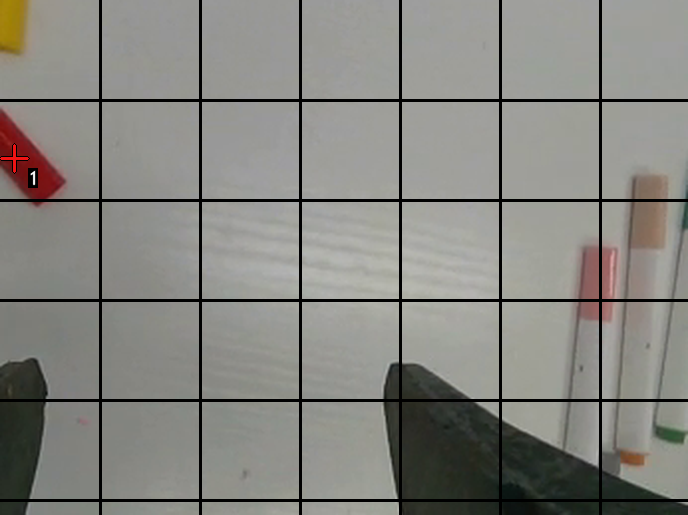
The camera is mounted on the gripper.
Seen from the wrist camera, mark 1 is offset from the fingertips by 6.4 cm left.
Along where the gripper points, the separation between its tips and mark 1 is 10.0 cm.
